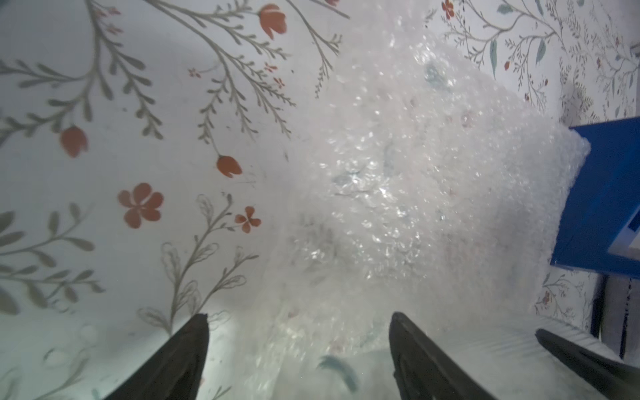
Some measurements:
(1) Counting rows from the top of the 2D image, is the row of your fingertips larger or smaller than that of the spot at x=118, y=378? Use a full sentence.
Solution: The row number is smaller for the fingertips.
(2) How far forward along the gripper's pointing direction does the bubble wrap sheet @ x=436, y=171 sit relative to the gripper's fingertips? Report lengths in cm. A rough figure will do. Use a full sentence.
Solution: Moving straight along its axis, the tool tip reaches the level of the bubble wrap sheet @ x=436, y=171 after 9 cm.
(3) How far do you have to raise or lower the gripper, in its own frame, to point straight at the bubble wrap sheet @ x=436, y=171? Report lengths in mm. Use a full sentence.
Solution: For the arm to point straight at the bubble wrap sheet @ x=436, y=171, its up/down shift in the gripper frame is 32 mm up.
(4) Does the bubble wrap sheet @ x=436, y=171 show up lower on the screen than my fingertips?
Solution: No.
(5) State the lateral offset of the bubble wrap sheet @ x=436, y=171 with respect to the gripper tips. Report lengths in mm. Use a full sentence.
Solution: The side offset from the fingertips to the bubble wrap sheet @ x=436, y=171 works out to 93 mm right.
